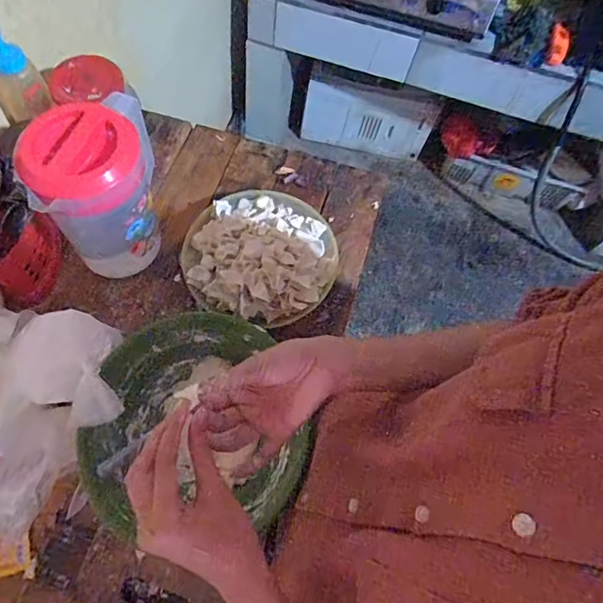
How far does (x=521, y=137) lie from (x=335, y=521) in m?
1.625

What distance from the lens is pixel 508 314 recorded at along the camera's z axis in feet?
5.307

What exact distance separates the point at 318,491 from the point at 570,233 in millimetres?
1842

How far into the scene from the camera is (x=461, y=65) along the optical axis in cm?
126.7

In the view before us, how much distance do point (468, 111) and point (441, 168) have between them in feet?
0.726

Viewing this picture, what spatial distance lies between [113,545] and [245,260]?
1.185 feet

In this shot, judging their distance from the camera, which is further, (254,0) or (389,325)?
(389,325)

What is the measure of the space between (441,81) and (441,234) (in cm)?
55.3

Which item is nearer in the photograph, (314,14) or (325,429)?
(325,429)

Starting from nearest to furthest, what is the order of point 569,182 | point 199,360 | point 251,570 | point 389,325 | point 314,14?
point 251,570 → point 199,360 → point 314,14 → point 389,325 → point 569,182

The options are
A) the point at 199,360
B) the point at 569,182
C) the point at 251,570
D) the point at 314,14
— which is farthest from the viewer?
the point at 569,182

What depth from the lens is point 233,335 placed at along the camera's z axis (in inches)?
22.11

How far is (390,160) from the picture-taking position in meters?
1.831

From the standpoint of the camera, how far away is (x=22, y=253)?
58.0cm

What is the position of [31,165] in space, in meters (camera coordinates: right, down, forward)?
(-0.275, -0.139, 0.432)

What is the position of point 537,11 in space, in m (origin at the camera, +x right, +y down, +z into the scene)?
(0.691, -0.863, 1.343)

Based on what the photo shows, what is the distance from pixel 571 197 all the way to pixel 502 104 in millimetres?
569

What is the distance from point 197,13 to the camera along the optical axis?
1.291 meters

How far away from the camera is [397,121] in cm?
169.1

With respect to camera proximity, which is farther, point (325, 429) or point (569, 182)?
point (569, 182)

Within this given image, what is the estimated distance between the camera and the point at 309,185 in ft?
2.456

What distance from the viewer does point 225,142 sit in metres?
0.759

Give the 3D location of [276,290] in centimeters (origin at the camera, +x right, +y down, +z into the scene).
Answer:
(-3.6, -1.8, 60.7)
